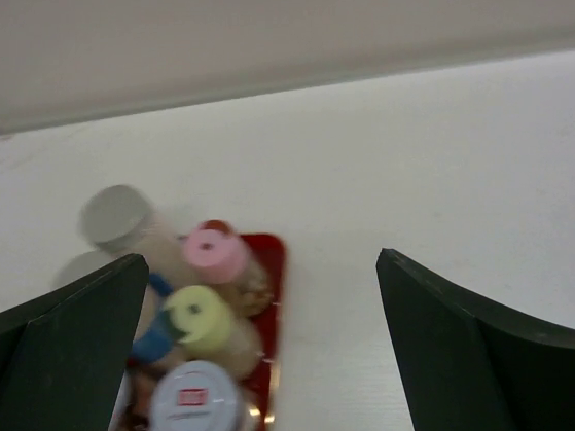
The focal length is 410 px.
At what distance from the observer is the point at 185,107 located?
644 mm

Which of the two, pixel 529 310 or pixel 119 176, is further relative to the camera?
pixel 119 176

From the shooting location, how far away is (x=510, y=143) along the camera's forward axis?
470 millimetres

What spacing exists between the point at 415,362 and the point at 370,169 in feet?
1.309

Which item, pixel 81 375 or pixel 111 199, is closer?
pixel 81 375

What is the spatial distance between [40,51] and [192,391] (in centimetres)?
59.2

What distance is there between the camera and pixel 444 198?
1.471ft

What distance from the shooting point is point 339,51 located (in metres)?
0.573

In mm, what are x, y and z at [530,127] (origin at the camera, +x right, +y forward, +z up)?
(284, 477, 104)

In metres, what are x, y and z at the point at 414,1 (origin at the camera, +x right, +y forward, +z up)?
(0.158, 0.502, 0.268)

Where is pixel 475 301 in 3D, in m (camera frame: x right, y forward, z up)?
(0.043, 0.095, -0.020)

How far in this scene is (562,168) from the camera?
43.8 centimetres

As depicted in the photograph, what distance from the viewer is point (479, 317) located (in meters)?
0.085

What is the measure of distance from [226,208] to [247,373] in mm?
207

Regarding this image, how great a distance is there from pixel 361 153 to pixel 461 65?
0.203 m

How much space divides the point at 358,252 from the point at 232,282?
15.0 centimetres

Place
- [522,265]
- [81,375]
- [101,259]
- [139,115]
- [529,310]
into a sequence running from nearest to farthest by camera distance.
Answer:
[81,375] → [101,259] → [529,310] → [522,265] → [139,115]

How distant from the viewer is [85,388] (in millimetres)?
101

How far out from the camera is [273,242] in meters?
0.455

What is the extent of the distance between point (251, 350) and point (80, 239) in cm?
31.2

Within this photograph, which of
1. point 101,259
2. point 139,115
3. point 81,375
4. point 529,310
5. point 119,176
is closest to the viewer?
point 81,375

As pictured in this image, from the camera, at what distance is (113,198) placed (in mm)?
340

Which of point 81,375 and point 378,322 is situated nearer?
point 81,375
